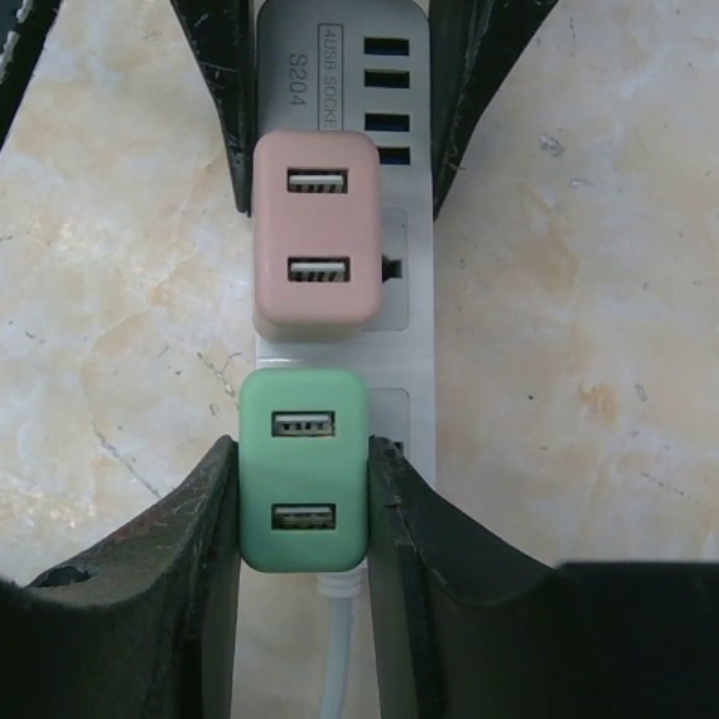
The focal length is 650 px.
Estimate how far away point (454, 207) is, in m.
0.209
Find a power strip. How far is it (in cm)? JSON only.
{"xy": [345, 48], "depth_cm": 17.8}
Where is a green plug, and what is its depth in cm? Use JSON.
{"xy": [304, 405], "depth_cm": 12.5}
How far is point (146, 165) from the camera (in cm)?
20.6
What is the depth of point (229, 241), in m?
0.206
